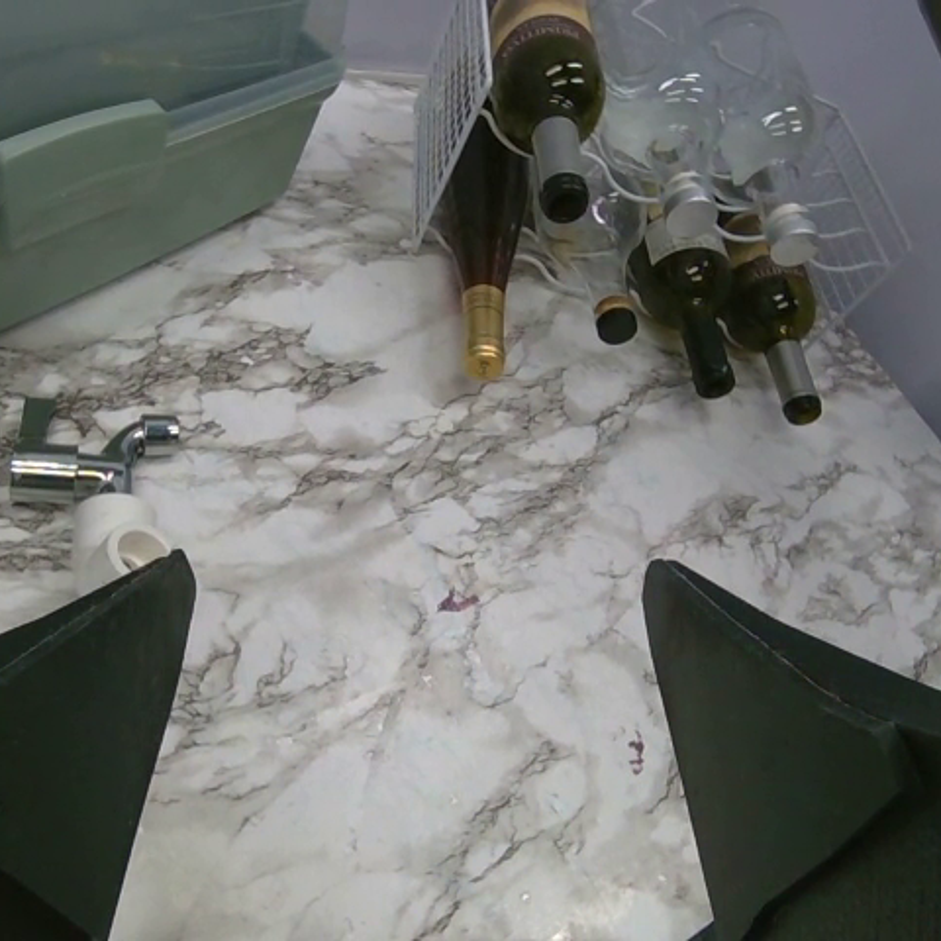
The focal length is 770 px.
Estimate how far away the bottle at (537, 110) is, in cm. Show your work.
Physical span ≈ 7.0 cm
Edge pixels: (495, 112), (603, 109)
Span in pixels = sqrt((603 - 495)^2 + (112 - 109)^2) = 108 px
Depth = focal length * physical span / span in pixels = 770 * 7.0 / 108 = 49.9 cm
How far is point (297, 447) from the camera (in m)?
0.462
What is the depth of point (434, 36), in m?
0.736
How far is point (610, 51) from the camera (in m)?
0.557
